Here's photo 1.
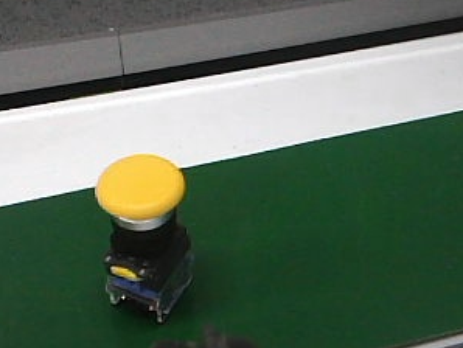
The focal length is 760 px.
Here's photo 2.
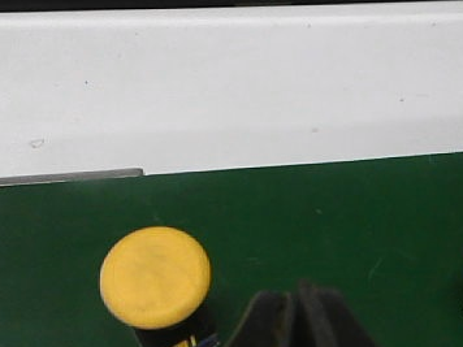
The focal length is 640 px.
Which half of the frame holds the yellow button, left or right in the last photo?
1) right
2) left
2) left
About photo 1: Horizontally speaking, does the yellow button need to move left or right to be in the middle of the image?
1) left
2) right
2) right
